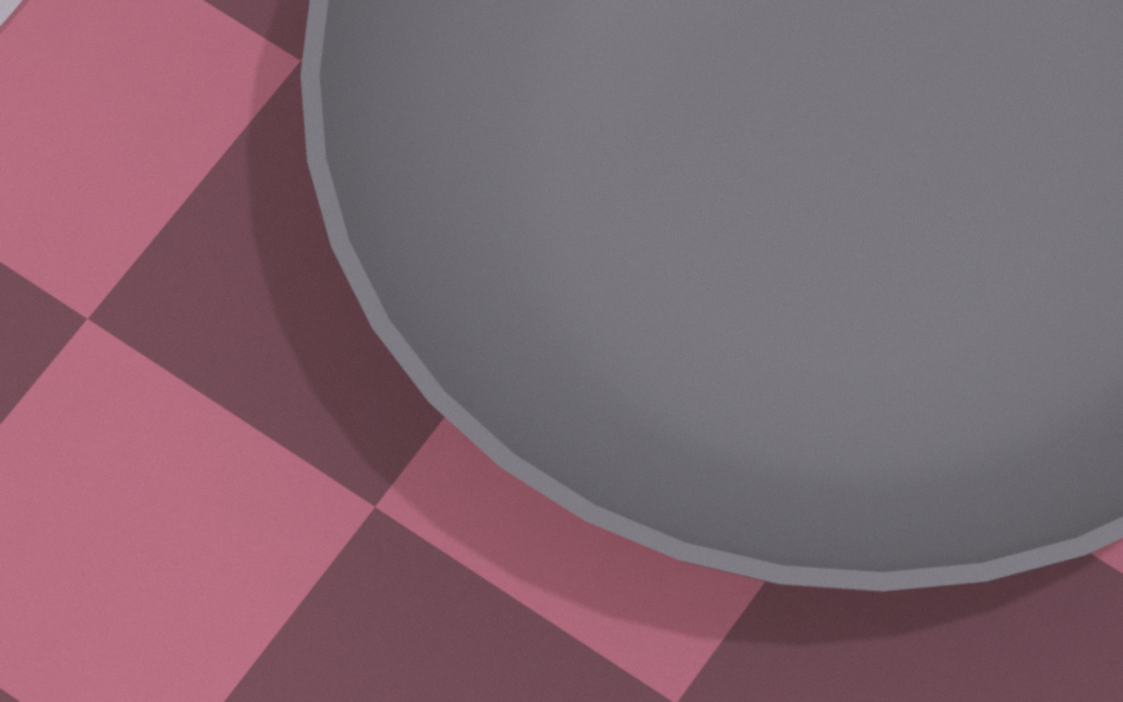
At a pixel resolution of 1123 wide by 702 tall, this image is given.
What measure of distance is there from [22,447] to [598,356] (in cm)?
9.6

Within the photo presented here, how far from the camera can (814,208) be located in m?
0.675

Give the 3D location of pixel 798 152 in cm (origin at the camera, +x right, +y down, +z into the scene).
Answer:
(4.0, -3.4, 67.9)

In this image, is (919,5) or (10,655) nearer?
(10,655)

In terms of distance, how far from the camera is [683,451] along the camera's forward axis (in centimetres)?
65.0

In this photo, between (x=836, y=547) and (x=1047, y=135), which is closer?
(x=836, y=547)

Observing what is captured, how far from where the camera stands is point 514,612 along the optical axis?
0.650 meters

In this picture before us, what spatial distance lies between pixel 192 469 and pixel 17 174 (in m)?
0.063

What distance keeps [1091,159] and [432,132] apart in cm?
11.1

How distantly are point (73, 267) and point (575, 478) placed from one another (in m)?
0.103

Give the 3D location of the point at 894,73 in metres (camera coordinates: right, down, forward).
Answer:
(0.057, -0.047, 0.685)

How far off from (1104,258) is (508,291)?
10.0 centimetres

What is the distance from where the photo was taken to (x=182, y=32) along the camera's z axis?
0.695 metres

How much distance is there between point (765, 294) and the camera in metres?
0.668

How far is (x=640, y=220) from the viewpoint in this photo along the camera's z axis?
67.4 centimetres

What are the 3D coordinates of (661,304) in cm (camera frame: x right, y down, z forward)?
(1.7, -0.8, 66.8)

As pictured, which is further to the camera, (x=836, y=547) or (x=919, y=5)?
(x=919, y=5)

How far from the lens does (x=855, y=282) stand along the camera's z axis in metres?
0.669

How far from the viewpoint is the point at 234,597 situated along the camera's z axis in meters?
0.652

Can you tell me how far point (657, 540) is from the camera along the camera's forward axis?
0.609m

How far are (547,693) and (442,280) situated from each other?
0.069 m
